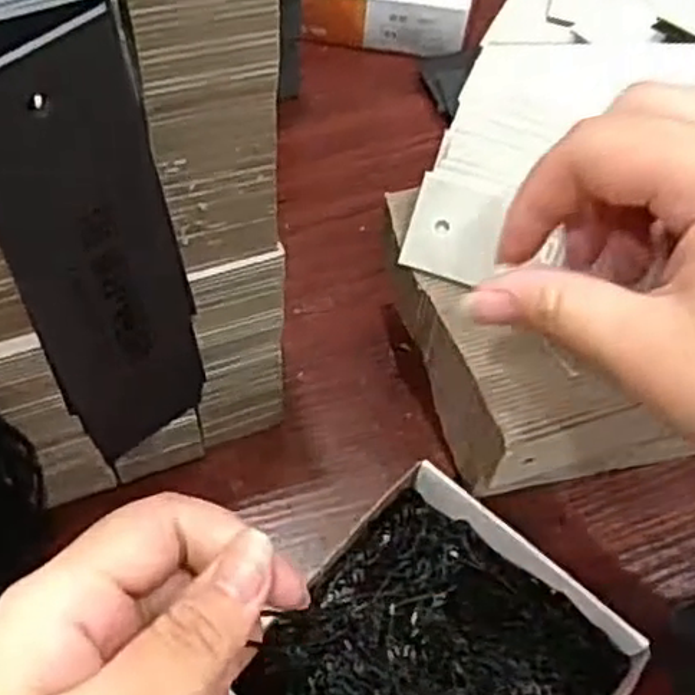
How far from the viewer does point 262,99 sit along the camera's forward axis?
8.76 inches

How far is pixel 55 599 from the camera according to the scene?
202mm

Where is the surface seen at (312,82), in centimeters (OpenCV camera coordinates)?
(-1.7, -12.5, 44.4)

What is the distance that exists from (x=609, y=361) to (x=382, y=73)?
26.4 centimetres

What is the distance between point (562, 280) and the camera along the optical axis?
246mm

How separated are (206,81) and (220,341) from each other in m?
0.095

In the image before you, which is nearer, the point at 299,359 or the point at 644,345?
the point at 644,345

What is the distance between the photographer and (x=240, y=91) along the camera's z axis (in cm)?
21.9

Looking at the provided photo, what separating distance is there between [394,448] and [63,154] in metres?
0.224

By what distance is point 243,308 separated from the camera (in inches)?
11.20

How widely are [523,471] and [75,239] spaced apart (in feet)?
0.592

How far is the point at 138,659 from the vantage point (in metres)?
0.195

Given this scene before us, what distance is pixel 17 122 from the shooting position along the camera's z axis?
0.148m

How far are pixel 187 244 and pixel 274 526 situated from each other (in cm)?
12.8

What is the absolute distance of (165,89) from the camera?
0.210 m

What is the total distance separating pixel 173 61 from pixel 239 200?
0.051 m

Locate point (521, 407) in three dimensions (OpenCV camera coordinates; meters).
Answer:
(0.054, 0.019, 0.291)

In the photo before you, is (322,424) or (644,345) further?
(322,424)

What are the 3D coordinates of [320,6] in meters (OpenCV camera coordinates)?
(-0.013, -0.164, 0.454)

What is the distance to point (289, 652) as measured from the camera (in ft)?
0.968

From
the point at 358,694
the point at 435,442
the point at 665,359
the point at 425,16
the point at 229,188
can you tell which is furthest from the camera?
the point at 425,16

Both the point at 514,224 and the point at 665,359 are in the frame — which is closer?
the point at 665,359

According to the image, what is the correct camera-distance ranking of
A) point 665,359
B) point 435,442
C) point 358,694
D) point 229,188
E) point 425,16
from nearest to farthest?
1. point 665,359
2. point 229,188
3. point 358,694
4. point 435,442
5. point 425,16
